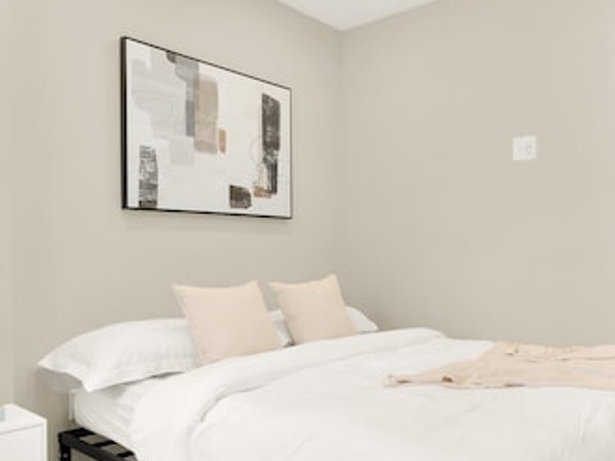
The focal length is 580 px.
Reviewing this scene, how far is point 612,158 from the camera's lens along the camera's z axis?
288 centimetres

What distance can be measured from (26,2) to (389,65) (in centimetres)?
215

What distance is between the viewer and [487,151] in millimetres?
3411

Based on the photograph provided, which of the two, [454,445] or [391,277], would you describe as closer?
[454,445]

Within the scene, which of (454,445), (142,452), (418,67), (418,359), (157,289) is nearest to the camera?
(454,445)

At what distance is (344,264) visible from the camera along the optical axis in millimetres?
4170

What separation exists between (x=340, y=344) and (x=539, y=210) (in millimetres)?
1454

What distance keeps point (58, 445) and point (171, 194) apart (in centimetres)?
130

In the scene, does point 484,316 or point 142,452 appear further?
point 484,316

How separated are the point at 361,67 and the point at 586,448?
3230mm

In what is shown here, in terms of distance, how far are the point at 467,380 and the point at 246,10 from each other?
261 centimetres

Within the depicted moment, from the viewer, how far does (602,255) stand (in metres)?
2.90

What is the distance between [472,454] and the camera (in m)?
1.33

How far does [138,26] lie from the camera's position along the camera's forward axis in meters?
3.09

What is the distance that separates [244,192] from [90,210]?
91cm

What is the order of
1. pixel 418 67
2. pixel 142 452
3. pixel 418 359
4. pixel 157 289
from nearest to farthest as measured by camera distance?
pixel 142 452 → pixel 418 359 → pixel 157 289 → pixel 418 67

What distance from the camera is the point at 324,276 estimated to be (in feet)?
13.3

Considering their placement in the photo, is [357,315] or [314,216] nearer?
[357,315]

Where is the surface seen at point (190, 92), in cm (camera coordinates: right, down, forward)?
(-60, -73, 322)

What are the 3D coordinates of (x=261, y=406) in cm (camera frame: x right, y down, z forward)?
(-14, 55, 182)

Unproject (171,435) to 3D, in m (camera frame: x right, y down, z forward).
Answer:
(-0.44, 0.68, 1.95)

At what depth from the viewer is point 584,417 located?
1.57 metres

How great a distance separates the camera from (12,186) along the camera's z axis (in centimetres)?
266
